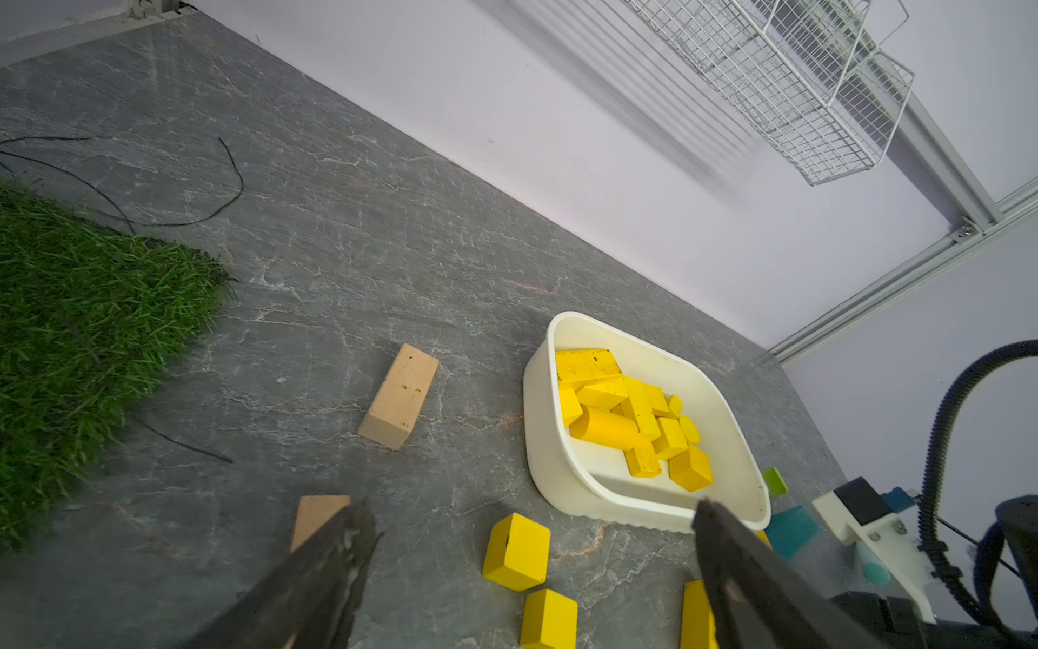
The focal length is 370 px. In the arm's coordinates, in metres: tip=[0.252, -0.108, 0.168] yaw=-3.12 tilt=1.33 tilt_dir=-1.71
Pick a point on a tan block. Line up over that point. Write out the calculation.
Tan block: pixel (399, 396)
Going straight down, the gripper lands at: (355, 627)
Offset right in the picture ≈ -0.016 m (measured in the arm's xy plane; from this camera angle, the point appears right of the landing spot)
Offset up in the picture ≈ 0.108 m
Picture right, in the arm's axes = (cos(yaw), sin(yaw)) = (cos(-3.12), sin(-3.12)) = (-1.000, -0.022)
Picture up, in the arm's axes = (-sin(yaw), cos(yaw)) = (0.022, -1.000)
Move = offset right × picture right + offset up × picture up = -0.016 × (-1.000, -0.022) + 0.108 × (0.022, -1.000) = (0.018, -0.108) m
Goal = tip + move = (0.252, -0.108) + (0.018, -0.108) = (0.270, -0.216) m
Distance to move = √(0.018² + (-0.108)²) = 0.109 m
Lined up before the move (within 0.02 m)? 0.109 ≥ 0.02, so no
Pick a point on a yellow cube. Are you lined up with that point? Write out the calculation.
Yellow cube: pixel (517, 550)
Going straight down, the gripper lands at: (355, 627)
Offset right in the picture ≈ 0.077 m
Offset up in the picture ≈ 0.037 m
Picture right, in the arm's axes = (cos(yaw), sin(yaw)) = (cos(-3.12), sin(-3.12)) = (-1.000, -0.022)
Picture up, in the arm's axes = (-sin(yaw), cos(yaw)) = (0.022, -1.000)
Move = offset right × picture right + offset up × picture up = 0.077 × (-1.000, -0.022) + 0.037 × (0.022, -1.000) = (-0.076, -0.039) m
Goal = tip + move = (0.252, -0.108) + (-0.076, -0.039) = (0.176, -0.147) m
Distance to move = √((-0.076)² + (-0.039)²) = 0.085 m
Lined up (within 0.02 m)? 0.085 ≥ 0.02, so no
